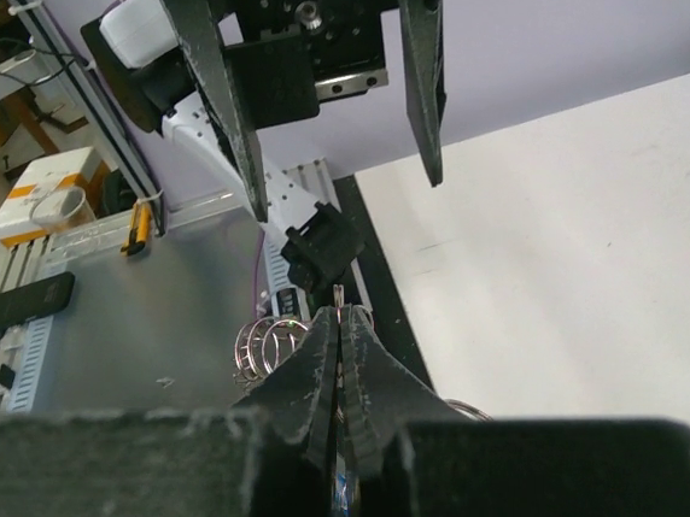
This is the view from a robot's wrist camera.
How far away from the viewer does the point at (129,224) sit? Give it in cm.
Its depth is about 88.7 cm.
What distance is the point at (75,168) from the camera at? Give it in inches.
Around 51.9 in.
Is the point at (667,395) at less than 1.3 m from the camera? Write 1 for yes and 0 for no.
1
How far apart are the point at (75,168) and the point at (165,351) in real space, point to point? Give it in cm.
They're about 85.2 cm apart.
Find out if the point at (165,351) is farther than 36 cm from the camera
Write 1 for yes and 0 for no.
1
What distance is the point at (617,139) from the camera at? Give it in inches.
30.6 in or so.
